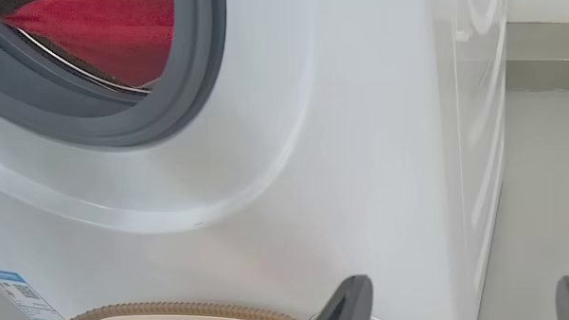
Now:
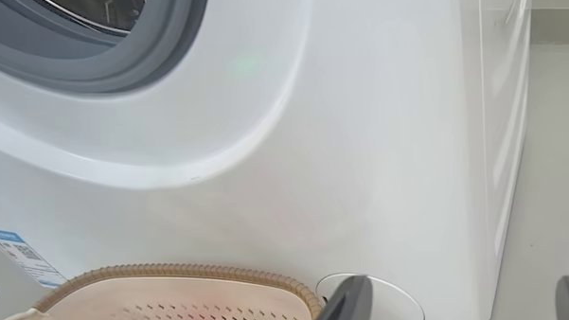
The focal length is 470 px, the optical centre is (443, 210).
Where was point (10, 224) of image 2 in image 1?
[13, 265]
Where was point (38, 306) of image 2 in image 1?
out of view
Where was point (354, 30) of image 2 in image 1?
[350, 99]
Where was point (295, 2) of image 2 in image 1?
[299, 74]
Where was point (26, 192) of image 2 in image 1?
[35, 235]
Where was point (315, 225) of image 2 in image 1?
[310, 265]
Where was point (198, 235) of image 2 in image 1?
[198, 274]
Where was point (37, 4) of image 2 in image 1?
[56, 64]
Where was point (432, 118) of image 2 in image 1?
[416, 171]
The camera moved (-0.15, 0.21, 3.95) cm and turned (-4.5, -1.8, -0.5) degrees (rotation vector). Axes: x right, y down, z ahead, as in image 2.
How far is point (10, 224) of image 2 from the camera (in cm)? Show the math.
Same point in image 1: (13, 265)
Lens distortion: too large to triangulate
Depth ≈ 48.5 cm
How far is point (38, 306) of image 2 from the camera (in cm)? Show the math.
Same point in image 1: out of view, so can't triangulate
Depth ≈ 40.4 cm
